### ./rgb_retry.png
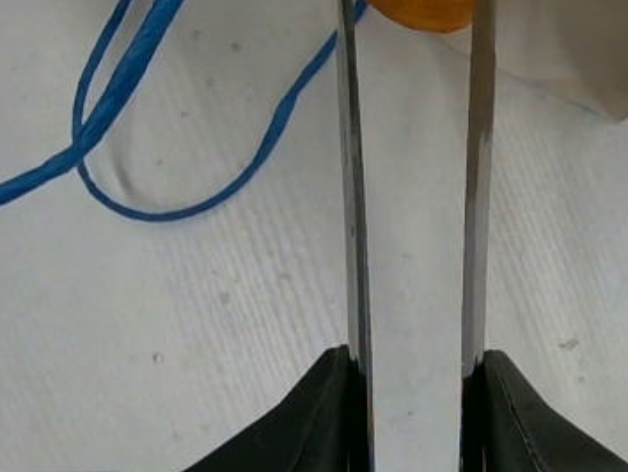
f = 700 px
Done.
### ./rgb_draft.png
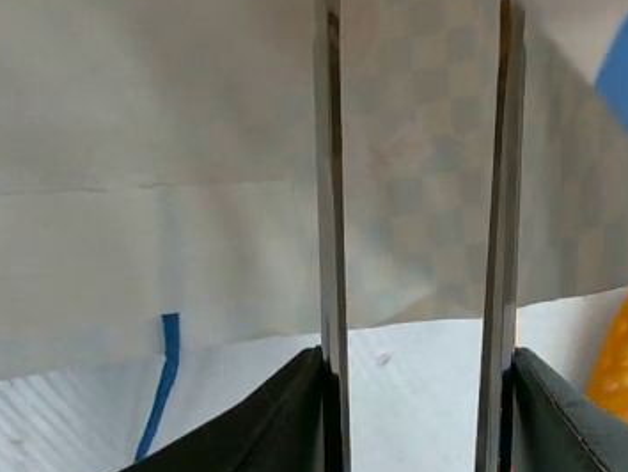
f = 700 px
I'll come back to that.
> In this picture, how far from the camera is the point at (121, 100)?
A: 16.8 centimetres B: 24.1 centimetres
B
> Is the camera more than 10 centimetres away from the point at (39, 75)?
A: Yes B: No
A
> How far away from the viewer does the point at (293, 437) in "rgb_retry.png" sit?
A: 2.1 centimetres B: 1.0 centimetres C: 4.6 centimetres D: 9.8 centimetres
D
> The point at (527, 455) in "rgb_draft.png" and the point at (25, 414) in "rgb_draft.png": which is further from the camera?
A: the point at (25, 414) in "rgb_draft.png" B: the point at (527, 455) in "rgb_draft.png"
A
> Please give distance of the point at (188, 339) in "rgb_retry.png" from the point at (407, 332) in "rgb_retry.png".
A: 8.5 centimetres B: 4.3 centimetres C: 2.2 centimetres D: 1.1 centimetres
A
